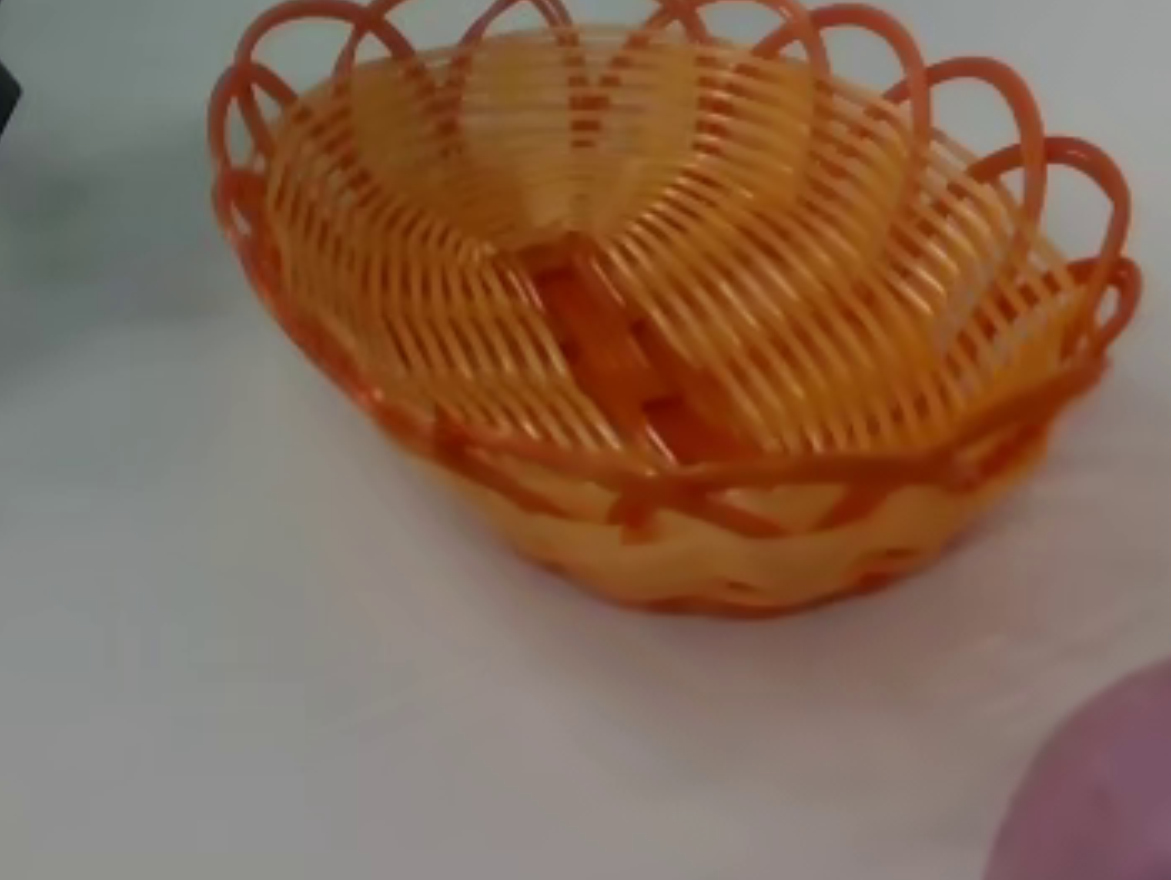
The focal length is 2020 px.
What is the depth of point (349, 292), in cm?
34.4
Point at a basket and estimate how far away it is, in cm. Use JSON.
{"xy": [674, 269], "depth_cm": 34.8}
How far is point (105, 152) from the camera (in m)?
0.439
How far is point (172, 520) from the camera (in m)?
0.318
